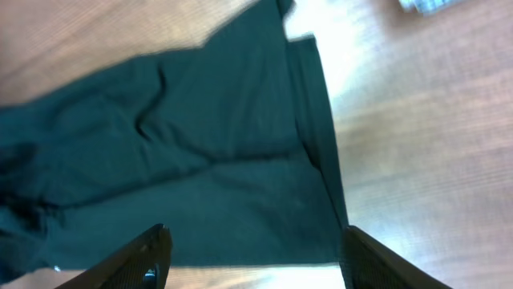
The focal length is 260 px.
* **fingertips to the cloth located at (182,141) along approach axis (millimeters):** 223
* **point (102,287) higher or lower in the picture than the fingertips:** lower
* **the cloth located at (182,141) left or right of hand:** left
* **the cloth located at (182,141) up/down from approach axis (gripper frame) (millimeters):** down: 61
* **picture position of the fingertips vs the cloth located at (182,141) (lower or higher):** lower
